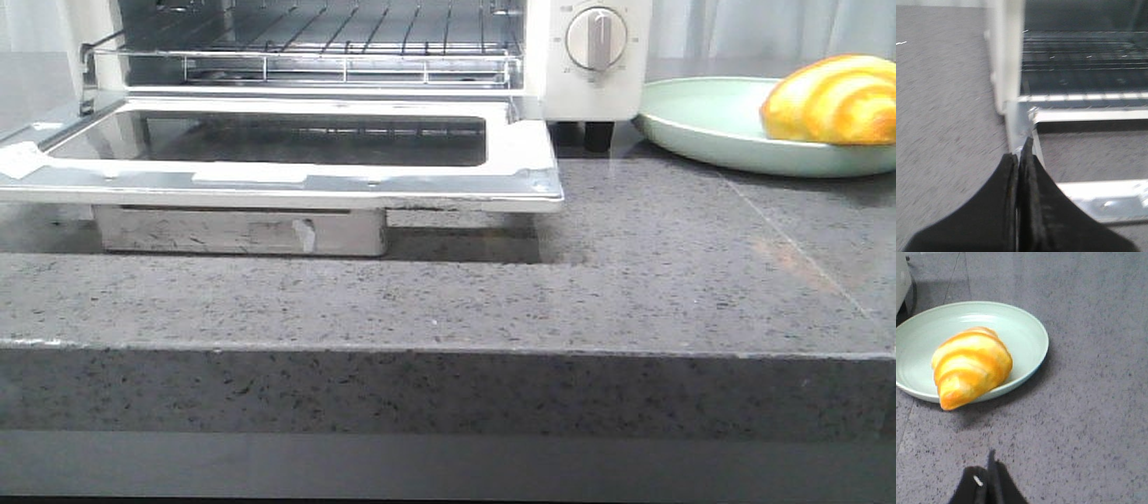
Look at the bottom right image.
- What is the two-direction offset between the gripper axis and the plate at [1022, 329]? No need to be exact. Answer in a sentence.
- Pointing the fingers straight at the plate at [1022, 329] calls for a shift of 5 cm right and 1 cm up.
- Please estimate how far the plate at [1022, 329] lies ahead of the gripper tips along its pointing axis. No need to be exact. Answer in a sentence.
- For the fingertips to be even with the plate at [1022, 329], the arm must advance 33 cm.
